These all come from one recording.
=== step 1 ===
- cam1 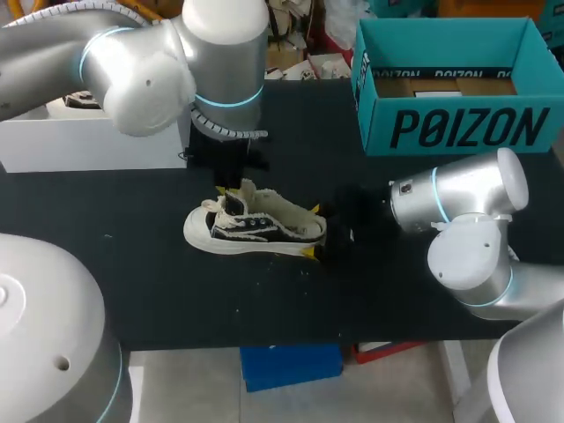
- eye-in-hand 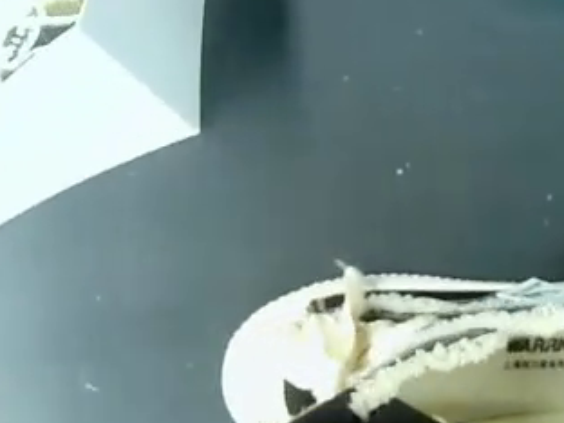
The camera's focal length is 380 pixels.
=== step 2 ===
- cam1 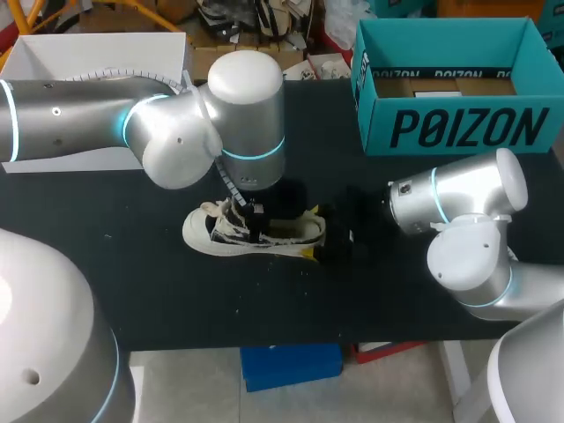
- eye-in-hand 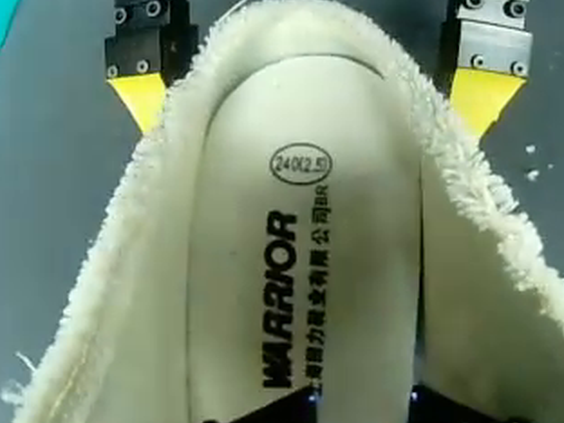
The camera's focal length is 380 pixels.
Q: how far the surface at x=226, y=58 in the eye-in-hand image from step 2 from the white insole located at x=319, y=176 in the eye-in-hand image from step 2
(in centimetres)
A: Around 5 centimeters.
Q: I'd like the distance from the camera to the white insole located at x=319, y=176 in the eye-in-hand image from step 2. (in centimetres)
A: About 11 centimeters.
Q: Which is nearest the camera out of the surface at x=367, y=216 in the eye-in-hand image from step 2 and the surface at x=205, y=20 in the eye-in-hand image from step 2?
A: Should be the surface at x=367, y=216 in the eye-in-hand image from step 2.
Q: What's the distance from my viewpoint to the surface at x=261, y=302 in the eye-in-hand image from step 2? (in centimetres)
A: Depth: 10 centimeters.
